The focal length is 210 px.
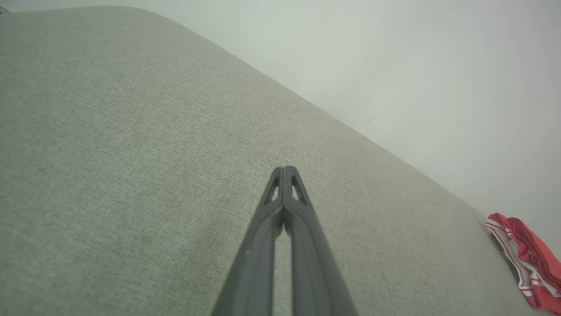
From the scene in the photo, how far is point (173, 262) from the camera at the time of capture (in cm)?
13.6

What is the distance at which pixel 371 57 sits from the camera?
20.38 inches

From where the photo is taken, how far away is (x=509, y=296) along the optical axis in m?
0.307

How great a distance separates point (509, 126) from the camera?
0.567 metres

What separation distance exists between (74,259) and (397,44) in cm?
64.7

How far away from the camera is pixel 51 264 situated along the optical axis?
0.352 ft

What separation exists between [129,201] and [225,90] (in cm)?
18.7

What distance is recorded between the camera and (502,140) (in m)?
0.594

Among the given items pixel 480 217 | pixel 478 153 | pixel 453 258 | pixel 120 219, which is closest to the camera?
pixel 120 219

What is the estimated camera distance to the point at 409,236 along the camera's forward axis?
0.870 ft

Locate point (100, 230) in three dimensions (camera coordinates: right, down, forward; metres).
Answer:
(-0.113, 0.040, 0.127)

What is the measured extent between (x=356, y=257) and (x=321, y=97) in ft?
1.576

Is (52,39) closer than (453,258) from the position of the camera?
Yes

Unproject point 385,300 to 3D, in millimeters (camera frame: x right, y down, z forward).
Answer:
(96, 124, 191)

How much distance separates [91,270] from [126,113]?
0.131 m

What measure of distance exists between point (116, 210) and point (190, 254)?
5.7 centimetres

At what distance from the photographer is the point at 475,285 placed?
0.275m

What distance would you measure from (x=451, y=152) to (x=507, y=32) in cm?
32.6

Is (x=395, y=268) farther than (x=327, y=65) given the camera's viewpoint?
No

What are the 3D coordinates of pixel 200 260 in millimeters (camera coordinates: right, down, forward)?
(-56, 65, 144)

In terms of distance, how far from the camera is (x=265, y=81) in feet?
1.230

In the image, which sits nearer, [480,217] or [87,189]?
[87,189]

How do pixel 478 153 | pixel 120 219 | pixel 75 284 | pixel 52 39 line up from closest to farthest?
pixel 75 284 → pixel 120 219 → pixel 52 39 → pixel 478 153
